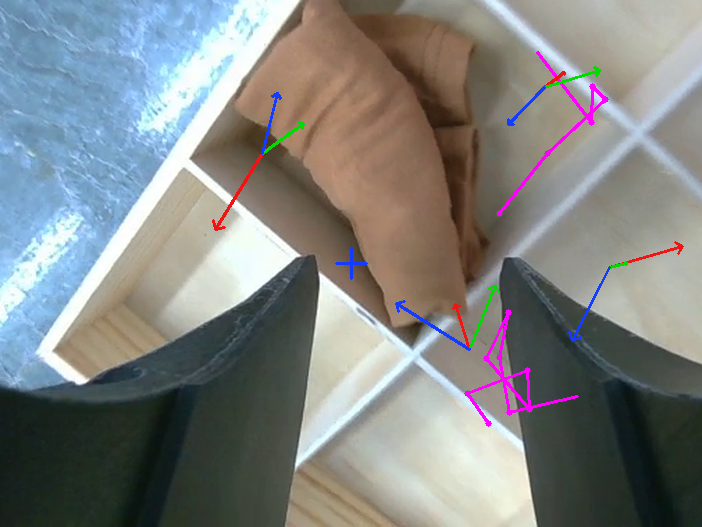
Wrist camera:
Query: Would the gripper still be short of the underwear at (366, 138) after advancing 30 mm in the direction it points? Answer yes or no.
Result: yes
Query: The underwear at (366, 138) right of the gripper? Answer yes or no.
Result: no
